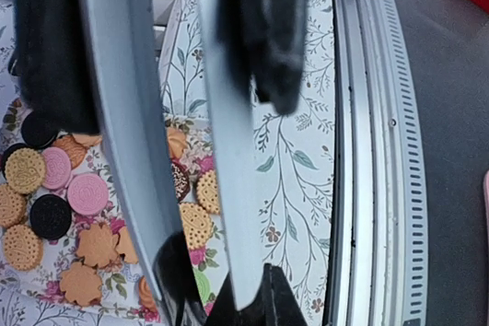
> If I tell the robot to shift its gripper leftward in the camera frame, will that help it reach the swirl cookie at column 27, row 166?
Yes
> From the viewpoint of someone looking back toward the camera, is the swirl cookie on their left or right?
Right
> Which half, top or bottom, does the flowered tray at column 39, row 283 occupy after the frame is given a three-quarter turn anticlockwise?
Top
